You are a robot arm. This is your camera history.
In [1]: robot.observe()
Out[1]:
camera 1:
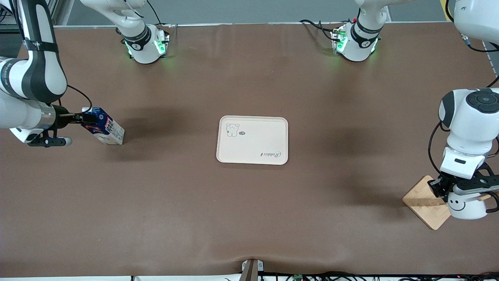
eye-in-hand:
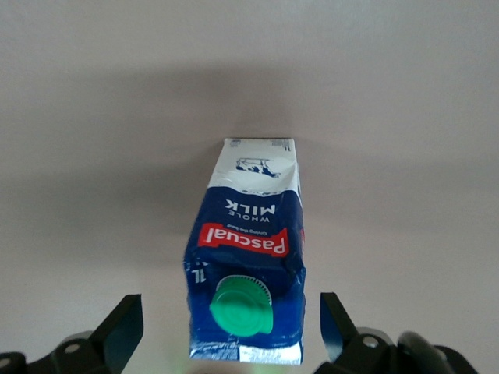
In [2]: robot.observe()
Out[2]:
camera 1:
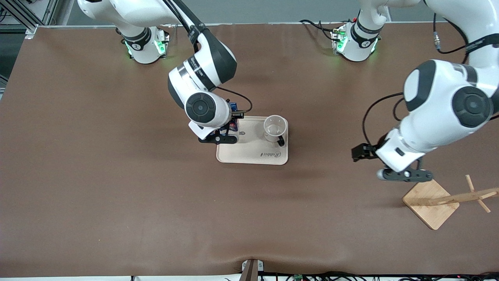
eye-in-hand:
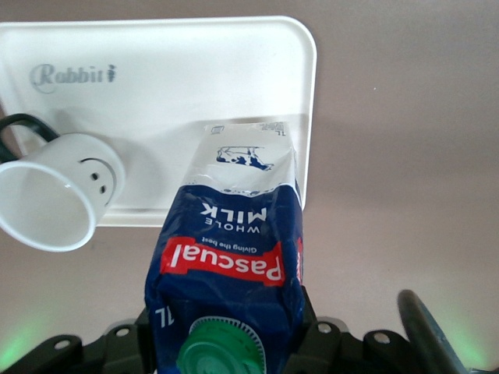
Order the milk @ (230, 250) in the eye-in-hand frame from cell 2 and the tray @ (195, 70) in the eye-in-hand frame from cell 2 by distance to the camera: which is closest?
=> The milk is nearer the lens.
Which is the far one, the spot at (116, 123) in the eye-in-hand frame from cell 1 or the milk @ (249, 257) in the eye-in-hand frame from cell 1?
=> That's the spot at (116, 123) in the eye-in-hand frame from cell 1.
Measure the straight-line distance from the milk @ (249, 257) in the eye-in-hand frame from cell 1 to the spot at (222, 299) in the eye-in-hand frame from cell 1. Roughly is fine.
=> They're about 0.03 m apart.
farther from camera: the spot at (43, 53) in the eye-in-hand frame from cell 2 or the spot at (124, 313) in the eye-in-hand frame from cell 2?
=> Looks like the spot at (124, 313) in the eye-in-hand frame from cell 2.
